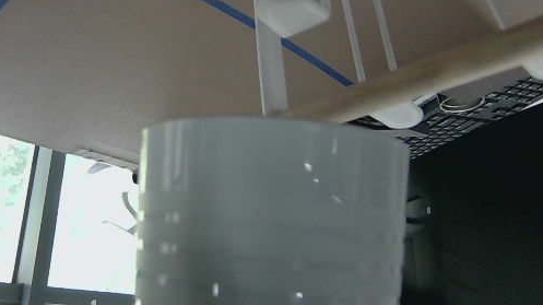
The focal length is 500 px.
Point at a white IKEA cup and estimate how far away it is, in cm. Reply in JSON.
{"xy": [270, 218], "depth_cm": 9.8}
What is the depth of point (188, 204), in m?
0.10
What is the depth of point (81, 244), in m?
2.16
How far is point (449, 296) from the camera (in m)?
0.56
